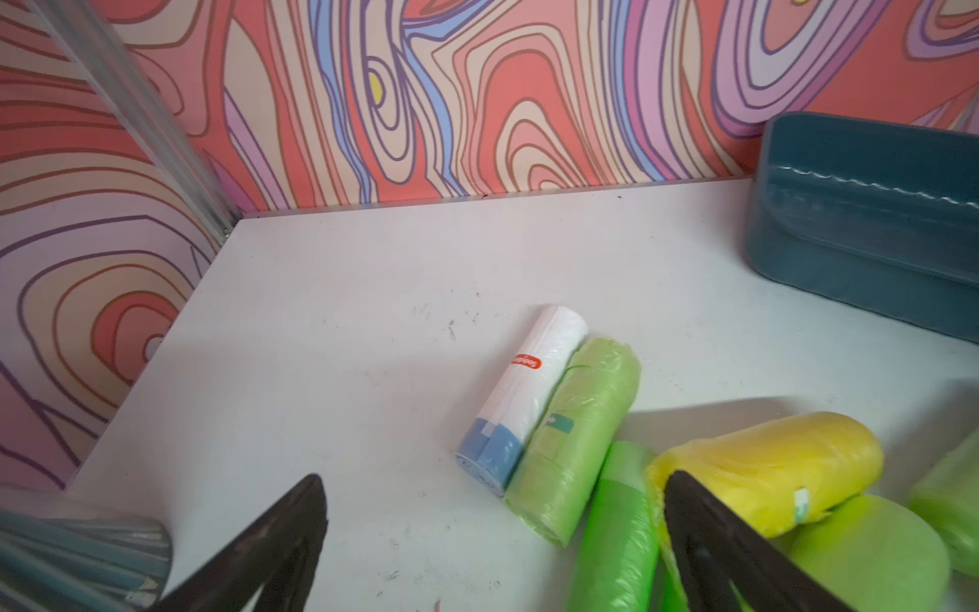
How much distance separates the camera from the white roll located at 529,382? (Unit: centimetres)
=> That's 25.9 centimetres.
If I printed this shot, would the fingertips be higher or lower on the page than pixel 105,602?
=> The fingertips are higher in the shot.
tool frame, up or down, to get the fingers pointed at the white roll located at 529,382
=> It's down.
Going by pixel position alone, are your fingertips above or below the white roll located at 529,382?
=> The fingertips appear below the white roll located at 529,382 in the image.
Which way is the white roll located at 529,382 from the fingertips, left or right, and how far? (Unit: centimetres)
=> My estimate is 2.8 centimetres to the right.
